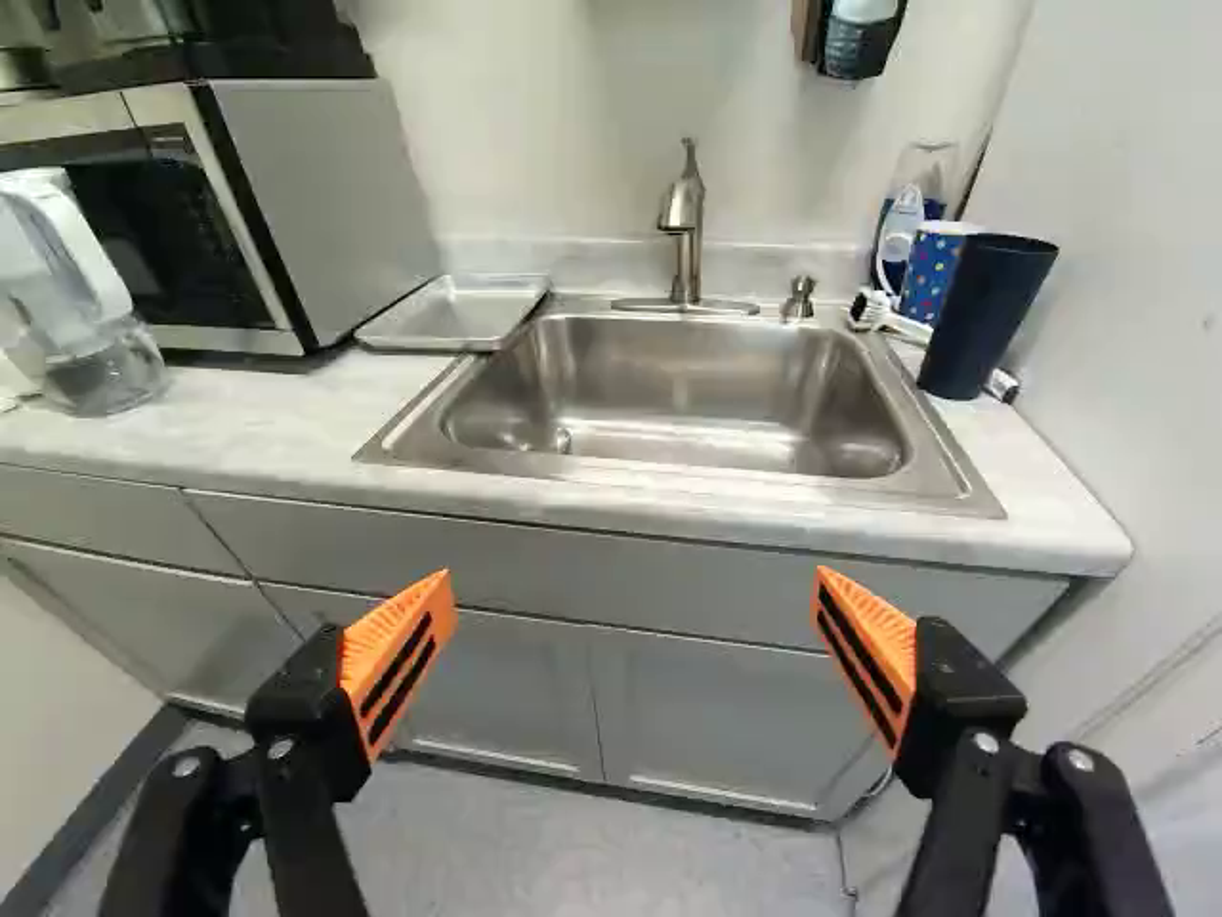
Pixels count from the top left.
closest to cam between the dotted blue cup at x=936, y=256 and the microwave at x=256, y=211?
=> microwave
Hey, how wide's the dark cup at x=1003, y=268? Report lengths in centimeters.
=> 7.6
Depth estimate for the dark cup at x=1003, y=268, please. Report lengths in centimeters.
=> 44.5
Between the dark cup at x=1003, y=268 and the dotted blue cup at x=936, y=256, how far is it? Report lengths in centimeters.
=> 22.1
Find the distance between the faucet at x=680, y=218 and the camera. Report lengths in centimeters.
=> 52.9
